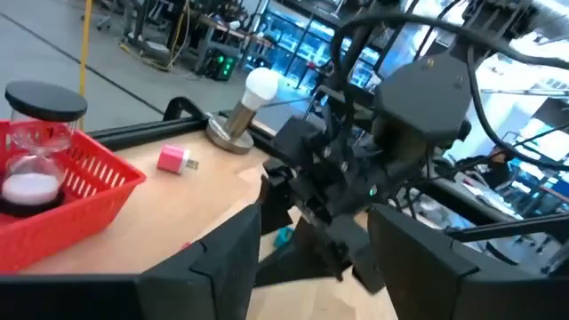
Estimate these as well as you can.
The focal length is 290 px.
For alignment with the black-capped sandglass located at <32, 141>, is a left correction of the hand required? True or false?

True

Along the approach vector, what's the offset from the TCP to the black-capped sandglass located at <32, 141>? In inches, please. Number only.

4.0

